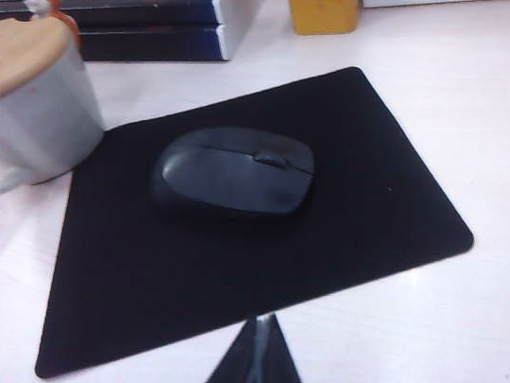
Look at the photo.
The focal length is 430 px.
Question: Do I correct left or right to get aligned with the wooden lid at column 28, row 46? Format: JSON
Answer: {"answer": "left"}

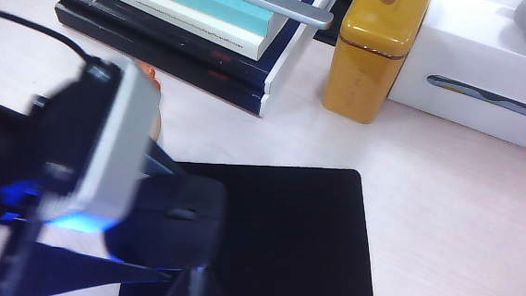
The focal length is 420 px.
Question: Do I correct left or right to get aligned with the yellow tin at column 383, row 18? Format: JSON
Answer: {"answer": "right"}

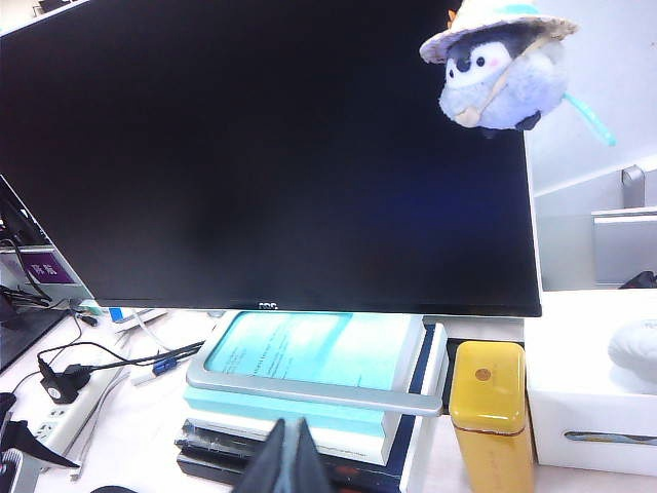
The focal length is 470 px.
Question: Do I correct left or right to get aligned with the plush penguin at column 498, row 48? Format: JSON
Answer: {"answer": "right"}

